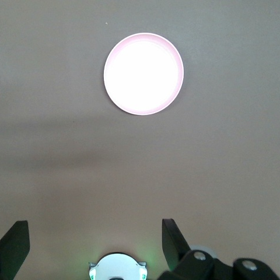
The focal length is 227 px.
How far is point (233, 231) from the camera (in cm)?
67.8
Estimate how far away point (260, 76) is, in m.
0.565
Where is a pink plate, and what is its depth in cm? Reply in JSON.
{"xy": [143, 74], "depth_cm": 56.8}
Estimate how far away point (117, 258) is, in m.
0.706
